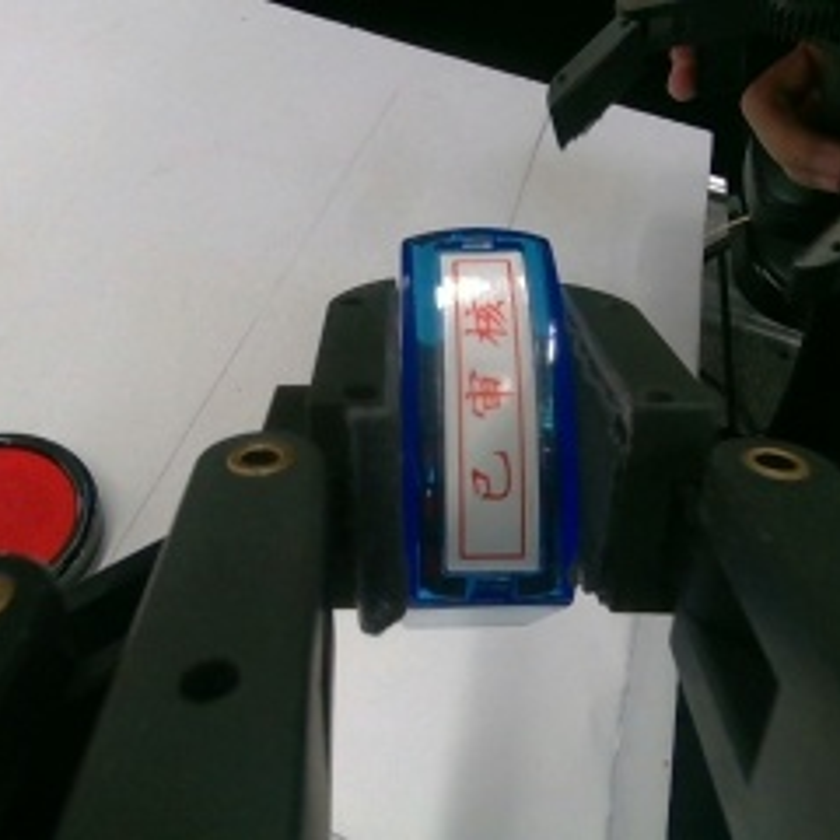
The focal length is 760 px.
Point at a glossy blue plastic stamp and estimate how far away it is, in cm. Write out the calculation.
Pixel: (488, 358)
Edges: (482, 228), (493, 620)
Apparent size = √((493 - 482)² + (620 - 228)²) = 392 px
Real size ≈ 5.5 cm
Distance = focal length × real size / apparent size = 760 × 5.5 / 392 = 10.7 cm
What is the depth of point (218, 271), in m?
0.348
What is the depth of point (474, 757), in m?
0.234
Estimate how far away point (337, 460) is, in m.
0.087
